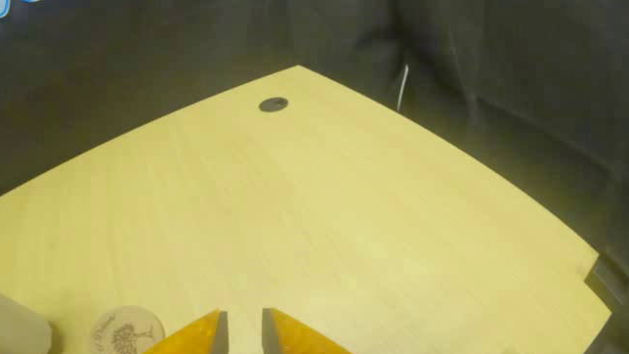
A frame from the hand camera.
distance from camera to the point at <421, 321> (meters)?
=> 0.237 meters
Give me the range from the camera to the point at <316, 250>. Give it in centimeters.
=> 31.2 centimeters
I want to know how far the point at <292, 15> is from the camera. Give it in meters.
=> 0.581 meters
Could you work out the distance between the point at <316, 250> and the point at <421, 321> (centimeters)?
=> 13.3 centimeters
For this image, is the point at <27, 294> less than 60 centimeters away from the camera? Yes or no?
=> yes
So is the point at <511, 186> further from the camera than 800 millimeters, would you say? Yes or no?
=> no
